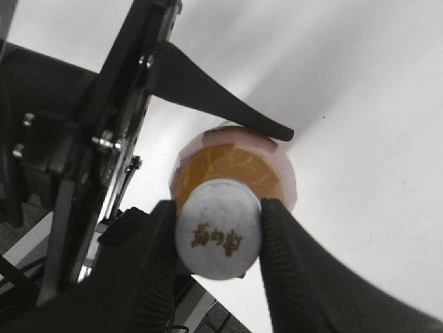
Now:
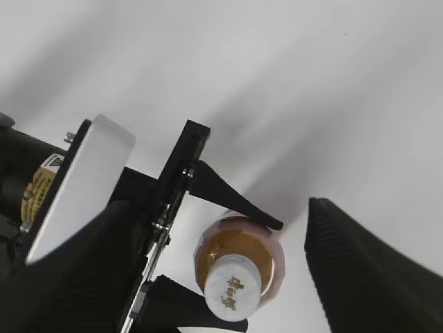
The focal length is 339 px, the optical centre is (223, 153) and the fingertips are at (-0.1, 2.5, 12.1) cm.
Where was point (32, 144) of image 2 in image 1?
out of view
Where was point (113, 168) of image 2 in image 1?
out of view
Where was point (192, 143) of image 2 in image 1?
[152, 19]
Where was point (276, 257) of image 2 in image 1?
[285, 177]
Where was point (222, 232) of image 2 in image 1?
[205, 148]
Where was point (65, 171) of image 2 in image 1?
out of view
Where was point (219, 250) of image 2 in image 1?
[202, 173]
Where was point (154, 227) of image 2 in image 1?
[96, 144]
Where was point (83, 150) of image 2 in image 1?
out of view
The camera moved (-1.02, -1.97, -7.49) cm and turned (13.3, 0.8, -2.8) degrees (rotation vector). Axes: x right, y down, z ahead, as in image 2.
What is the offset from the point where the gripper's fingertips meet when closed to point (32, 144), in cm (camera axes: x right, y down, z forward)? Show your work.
Same point in image 1: out of view, so can't triangulate
Depth ≈ 22.8 cm
Right of the camera = (x − centre x) × depth / focal length = (32 − 223) × 22.8 / 339 = -12.8 cm
Down from the camera = (y − centre y) × depth / focal length = (144 − 153) × 22.8 / 339 = -0.6 cm
From the fingertips = (right, down, depth) − fingertips = (-12.8, -0.6, 22.8) − (-0.1, 2.5, 12.1) = (-12.7, -3.1, 10.7) cm
If I closed now, would that point be between the fingertips? no
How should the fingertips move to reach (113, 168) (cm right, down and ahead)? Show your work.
Same point in image 1: out of view, so can't triangulate
Depth ≈ 15.8 cm
Right of the camera = (x − centre x) × depth / focal length = (113 − 223) × 15.8 / 339 = -5.1 cm
Down from the camera = (y − centre y) × depth / focal length = (168 − 153) × 15.8 / 339 = 0.7 cm
From the fingertips = (right, down, depth) − fingertips = (-5.1, 0.7, 15.8) − (-0.1, 2.5, 12.1) = (-5.0, -1.8, 3.7) cm
If I closed now, would that point be between the fingertips? no
